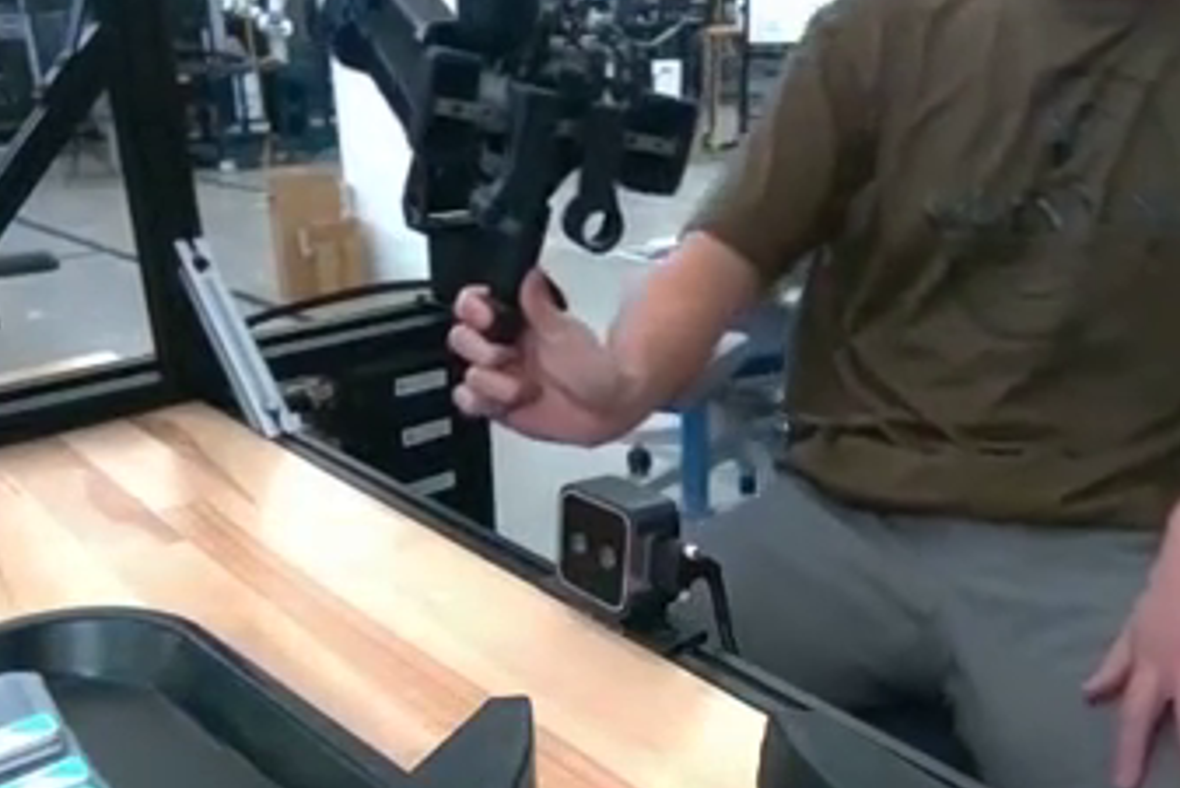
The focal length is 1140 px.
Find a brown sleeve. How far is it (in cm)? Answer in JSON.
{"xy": [782, 194], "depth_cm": 77.2}
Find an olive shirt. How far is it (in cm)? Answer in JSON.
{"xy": [1083, 169], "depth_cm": 68.9}
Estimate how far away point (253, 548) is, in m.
0.595
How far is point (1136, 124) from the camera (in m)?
0.674
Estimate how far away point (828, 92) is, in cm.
75.3
